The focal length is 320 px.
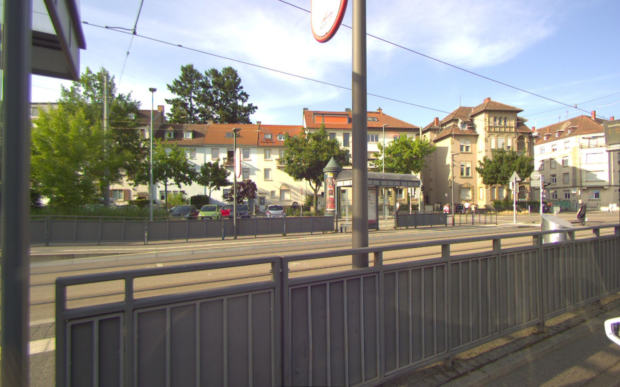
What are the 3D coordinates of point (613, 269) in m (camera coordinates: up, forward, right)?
(-0.95, 4.27, 4.04)

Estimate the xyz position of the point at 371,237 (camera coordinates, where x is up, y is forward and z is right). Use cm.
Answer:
(-171, 1363, 253)

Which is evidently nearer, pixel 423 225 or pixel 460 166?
pixel 423 225

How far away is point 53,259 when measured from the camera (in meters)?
8.20

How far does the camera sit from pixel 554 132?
68.8m

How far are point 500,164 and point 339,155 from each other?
2193 centimetres

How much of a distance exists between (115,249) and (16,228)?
3750mm

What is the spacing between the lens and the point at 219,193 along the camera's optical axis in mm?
48035

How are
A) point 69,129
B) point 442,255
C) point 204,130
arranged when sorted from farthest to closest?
point 204,130
point 69,129
point 442,255

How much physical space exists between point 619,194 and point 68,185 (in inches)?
3396

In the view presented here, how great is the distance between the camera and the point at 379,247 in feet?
35.8

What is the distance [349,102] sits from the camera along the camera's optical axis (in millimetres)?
2130

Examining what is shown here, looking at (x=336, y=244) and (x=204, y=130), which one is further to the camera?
(x=204, y=130)

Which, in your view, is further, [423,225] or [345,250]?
[423,225]

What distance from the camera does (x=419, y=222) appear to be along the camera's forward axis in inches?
768

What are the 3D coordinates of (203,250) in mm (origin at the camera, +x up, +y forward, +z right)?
(-1654, 10105, -3454)

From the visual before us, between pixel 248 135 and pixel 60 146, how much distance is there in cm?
3150

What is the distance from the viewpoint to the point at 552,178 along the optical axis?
2674 inches

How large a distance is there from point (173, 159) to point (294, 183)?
25700 millimetres

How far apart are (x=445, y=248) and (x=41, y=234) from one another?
1317 cm

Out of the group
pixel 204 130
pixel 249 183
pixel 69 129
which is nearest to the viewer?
pixel 69 129

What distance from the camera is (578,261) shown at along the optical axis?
3.70m

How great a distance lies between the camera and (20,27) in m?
1.16
